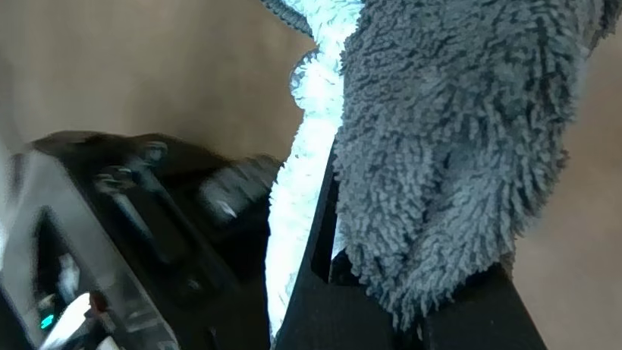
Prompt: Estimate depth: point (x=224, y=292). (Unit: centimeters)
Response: 47 centimeters, roughly.

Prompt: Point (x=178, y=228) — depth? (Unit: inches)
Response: Somewhere near 20 inches.

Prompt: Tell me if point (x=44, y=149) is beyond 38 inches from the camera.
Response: No

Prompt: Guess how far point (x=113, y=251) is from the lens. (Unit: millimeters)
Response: Roughly 462 millimeters.

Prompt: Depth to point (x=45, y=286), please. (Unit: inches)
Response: 25 inches from the camera.

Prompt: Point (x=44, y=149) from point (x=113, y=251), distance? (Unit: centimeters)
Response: Around 15 centimeters, point to point.

